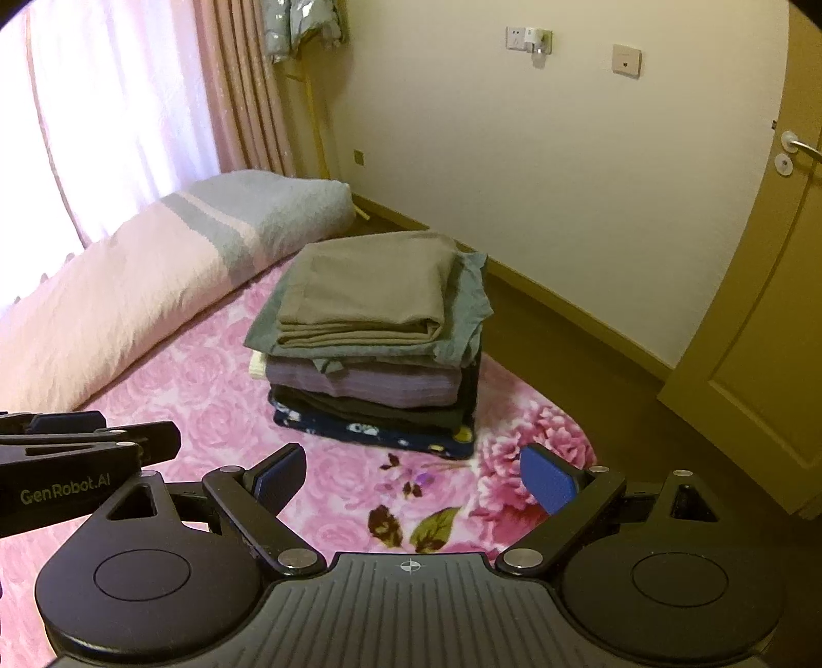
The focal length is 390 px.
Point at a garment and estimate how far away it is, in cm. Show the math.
Location: (400, 386)
Edges: (260, 375), (457, 390)
Size in pixels = sqrt((457 - 260)**2 + (390 - 375)**2) = 198 px
True size ~ 27.5 cm
Distance = focal length * true size / size in pixels = 390 * 27.5 / 198 = 54.2 cm
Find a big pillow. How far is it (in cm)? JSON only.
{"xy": [138, 283], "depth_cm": 75.9}
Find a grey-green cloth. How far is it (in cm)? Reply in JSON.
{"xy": [466, 302], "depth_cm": 49.4}
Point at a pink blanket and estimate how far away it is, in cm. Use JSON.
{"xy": [363, 499], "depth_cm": 50.7}
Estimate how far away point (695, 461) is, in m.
1.05
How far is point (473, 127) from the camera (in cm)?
137.3
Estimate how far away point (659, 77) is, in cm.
73.1
